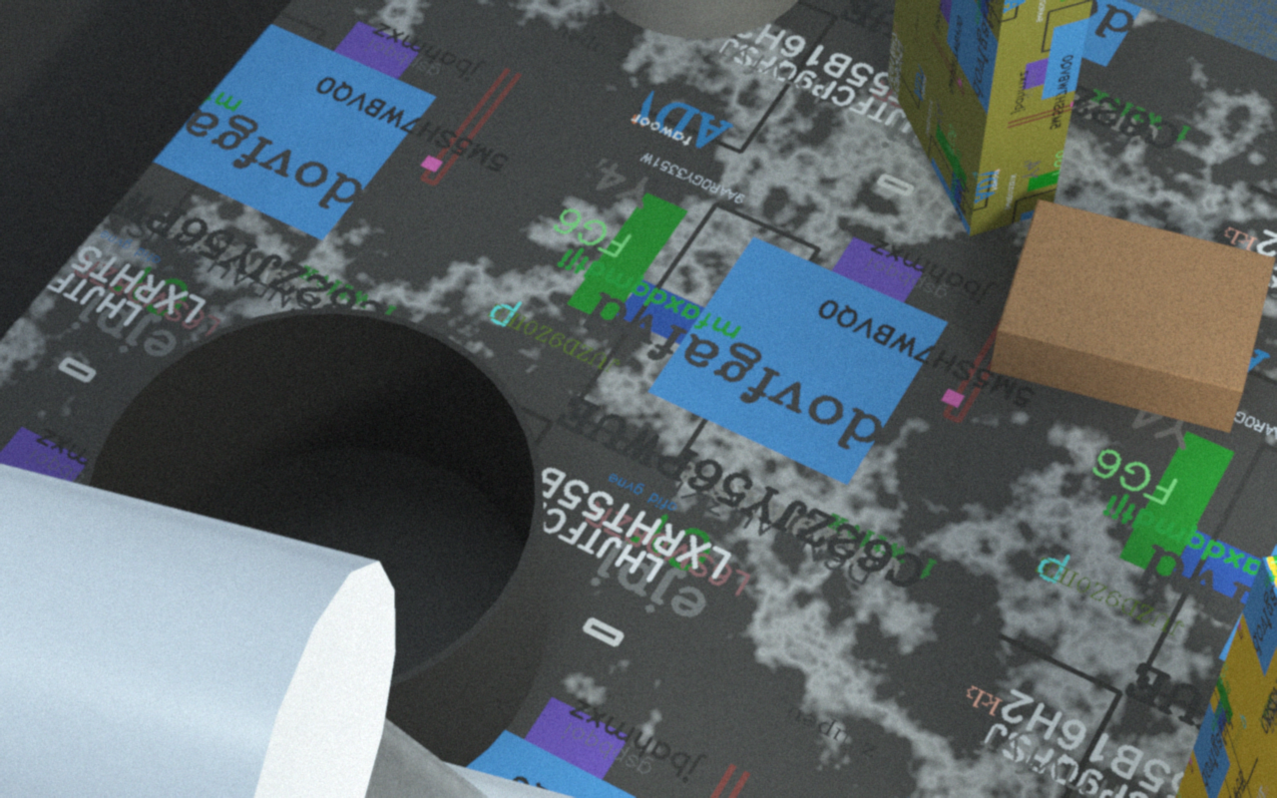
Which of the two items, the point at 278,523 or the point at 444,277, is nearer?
the point at 278,523

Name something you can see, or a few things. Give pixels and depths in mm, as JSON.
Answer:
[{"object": "box", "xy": [1132, 315], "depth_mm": 1085}]

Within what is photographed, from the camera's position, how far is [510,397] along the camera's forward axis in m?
0.990

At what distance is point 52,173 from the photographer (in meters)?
1.342

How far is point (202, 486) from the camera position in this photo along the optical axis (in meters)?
1.066

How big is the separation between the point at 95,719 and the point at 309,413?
0.660m

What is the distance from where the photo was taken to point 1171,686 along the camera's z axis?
1.026 metres

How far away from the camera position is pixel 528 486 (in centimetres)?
100.8

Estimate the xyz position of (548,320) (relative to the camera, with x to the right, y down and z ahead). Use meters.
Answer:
(-0.038, -0.033, 1.126)

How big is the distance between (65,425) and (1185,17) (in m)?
1.180

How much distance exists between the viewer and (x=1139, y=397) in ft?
3.574

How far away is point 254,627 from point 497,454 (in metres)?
0.623

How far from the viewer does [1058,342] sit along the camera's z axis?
107.8 cm

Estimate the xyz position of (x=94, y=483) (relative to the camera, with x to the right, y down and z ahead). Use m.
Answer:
(-0.201, 0.031, 0.976)

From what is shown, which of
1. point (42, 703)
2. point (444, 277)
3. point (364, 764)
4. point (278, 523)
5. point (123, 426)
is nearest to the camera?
point (42, 703)

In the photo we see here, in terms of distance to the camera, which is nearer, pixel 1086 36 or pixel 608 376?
pixel 608 376

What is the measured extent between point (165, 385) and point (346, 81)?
0.803ft

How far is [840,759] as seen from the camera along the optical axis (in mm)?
1010
